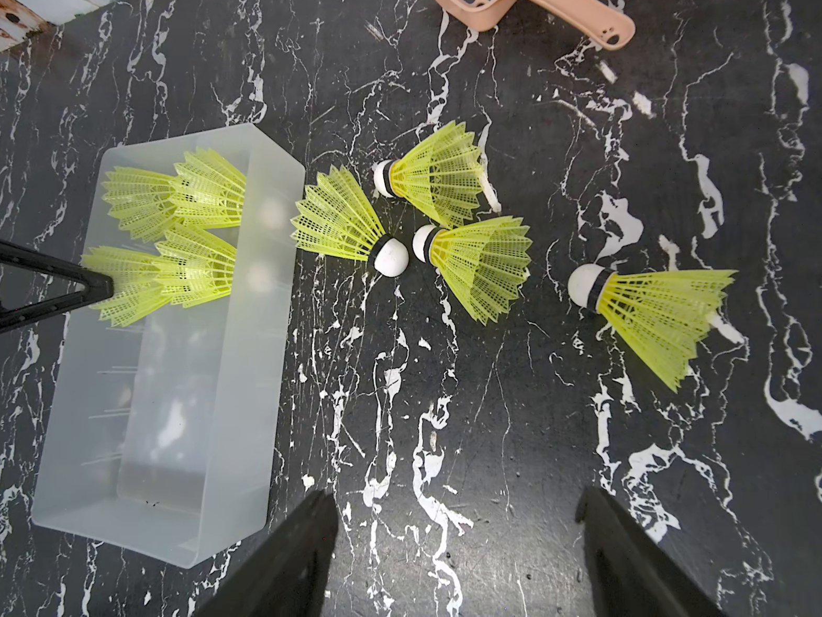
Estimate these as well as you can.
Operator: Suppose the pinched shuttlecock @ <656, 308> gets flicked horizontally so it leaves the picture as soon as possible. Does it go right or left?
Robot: right
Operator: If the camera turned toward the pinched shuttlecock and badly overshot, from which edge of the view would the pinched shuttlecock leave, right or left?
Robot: left
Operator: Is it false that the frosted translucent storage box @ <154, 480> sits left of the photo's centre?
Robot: no
